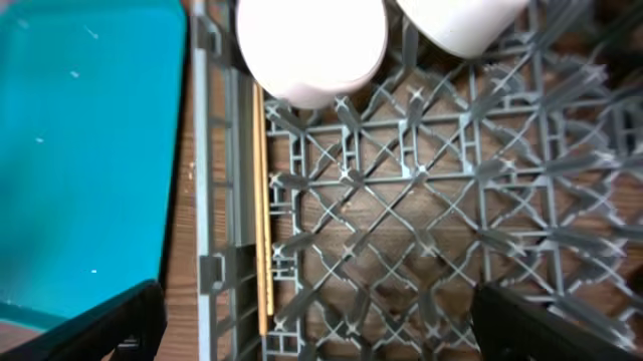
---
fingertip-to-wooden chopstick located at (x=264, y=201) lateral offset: Left by 53mm.
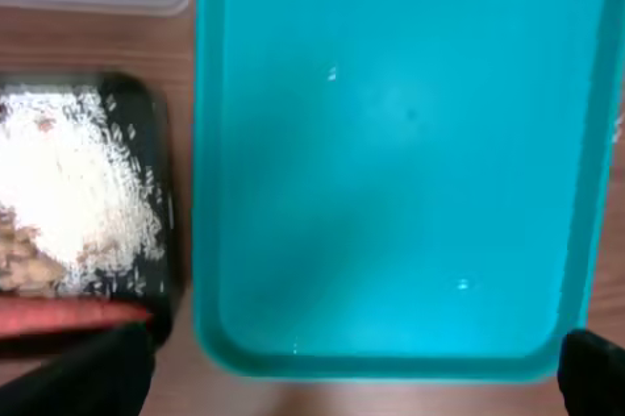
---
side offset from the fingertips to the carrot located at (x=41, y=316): Left by 219mm.
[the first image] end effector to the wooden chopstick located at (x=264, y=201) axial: 204mm.
